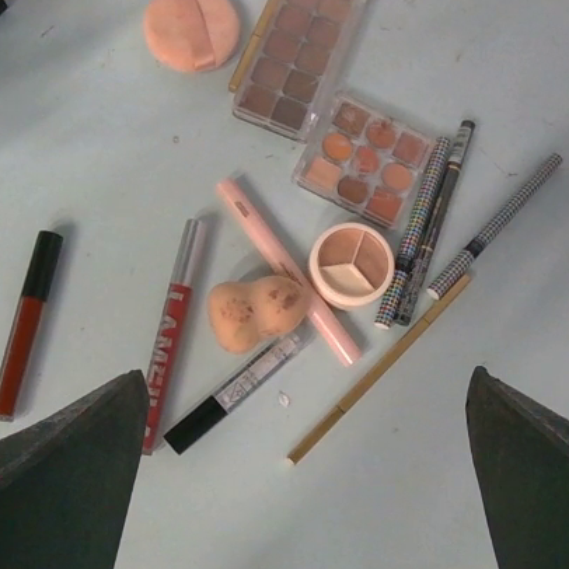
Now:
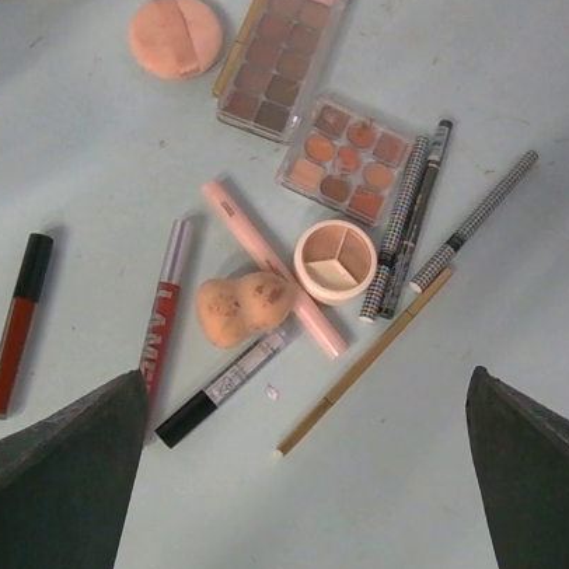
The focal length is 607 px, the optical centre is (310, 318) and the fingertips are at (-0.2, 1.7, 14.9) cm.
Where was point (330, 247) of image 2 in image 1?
[346, 251]
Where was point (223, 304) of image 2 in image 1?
[236, 309]
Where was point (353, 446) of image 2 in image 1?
[365, 455]
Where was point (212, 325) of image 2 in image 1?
[224, 330]
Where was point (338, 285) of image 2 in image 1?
[354, 290]
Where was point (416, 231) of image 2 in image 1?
[435, 236]
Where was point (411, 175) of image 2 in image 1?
[431, 177]
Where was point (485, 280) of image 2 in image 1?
[504, 287]
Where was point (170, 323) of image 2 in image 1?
[181, 325]
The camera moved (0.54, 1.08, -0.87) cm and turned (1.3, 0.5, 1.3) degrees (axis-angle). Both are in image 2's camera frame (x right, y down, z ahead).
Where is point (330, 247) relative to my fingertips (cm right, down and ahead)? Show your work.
Same point in image 1: (346, 251)
Lens distortion: small
With the camera's turn undone = (346, 251) rotated by (-1.3, -0.5, -1.3) degrees = (339, 264)
Shift in y = 264 - 247 = 17 px
Pixels from centre = 264 - 318 = -54 px
Depth = (focal length * move down - pixels from centre * move ahead) / shift = (607 * 1.08 - (-54) * (-0.87)) / 17 = (655.56 - 46.98) / 17 = 608.58 / 17 = 35.8 cm
Right of the camera = (x - centre x) * depth / focal length = (330 - 310) * 35.8 / 607 = 1.2 cm
Down from the camera = (y - centre y) * depth / focal length = (247 - 318) * 35.8 / 607 = -4.2 cm
Offset = (right, down, depth) - fingertips = (1.2, -4.2, 35.8) - (-0.2, 1.7, 14.9) = (1.4, -5.9, 20.9) cm
Between the fingers? no
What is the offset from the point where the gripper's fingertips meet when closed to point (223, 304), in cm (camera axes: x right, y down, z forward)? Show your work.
Same point in image 1: (236, 309)
Lens distortion: small
With the camera's turn undone = (236, 309) rotated by (-1.3, -0.5, -1.3) degrees = (231, 325)
Shift in y = 325 - 304 = 21 px
Pixels from centre = 325 - 318 = 7 px
Depth = (focal length * move down - pixels from centre * move ahead) / shift = (607 * 1.08 - 7 * (-0.87)) / 21 = (655.56 - (-6.09)) / 21 = 661.65 / 21 = 31.5 cm
Right of the camera = (x - centre x) * depth / focal length = (223 - 310) * 31.5 / 607 = -4.5 cm
Down from the camera = (y - centre y) * depth / focal length = (304 - 318) * 31.5 / 607 = -0.7 cm
Offset = (right, down, depth) - fingertips = (-4.5, -0.7, 31.5) - (-0.2, 1.7, 14.9) = (-4.3, -2.4, 16.6) cm
Between the fingers? no
